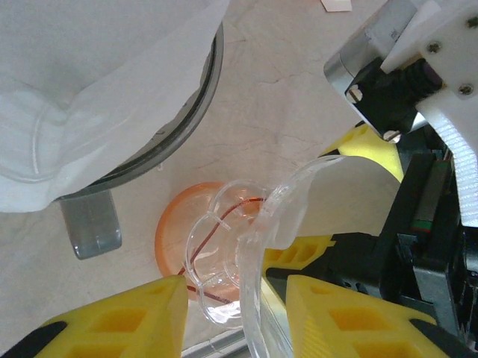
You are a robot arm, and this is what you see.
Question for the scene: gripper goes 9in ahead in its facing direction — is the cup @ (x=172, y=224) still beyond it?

no

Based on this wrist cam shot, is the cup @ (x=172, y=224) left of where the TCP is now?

yes

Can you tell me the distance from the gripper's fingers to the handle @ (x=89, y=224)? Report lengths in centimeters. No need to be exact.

5cm

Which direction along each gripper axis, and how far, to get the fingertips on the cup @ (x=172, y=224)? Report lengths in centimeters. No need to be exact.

left by 5cm / down by 7cm / forward by 14cm

